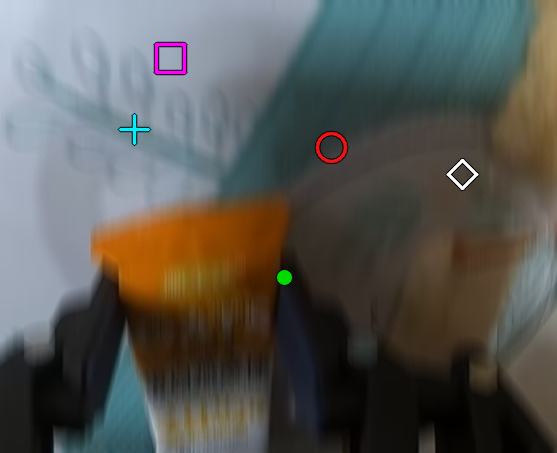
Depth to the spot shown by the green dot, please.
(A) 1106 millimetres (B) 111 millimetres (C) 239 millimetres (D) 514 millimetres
(B) 111 millimetres
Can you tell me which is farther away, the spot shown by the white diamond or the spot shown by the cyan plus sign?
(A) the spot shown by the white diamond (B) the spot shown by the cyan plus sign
(A) the spot shown by the white diamond
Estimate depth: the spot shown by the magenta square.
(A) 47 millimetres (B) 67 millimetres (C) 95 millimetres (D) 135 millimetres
(C) 95 millimetres
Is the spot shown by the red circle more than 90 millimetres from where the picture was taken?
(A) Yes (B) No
(A) Yes
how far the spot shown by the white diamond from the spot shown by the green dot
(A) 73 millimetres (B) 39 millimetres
(A) 73 millimetres
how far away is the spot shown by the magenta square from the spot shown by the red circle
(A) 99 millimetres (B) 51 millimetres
(B) 51 millimetres
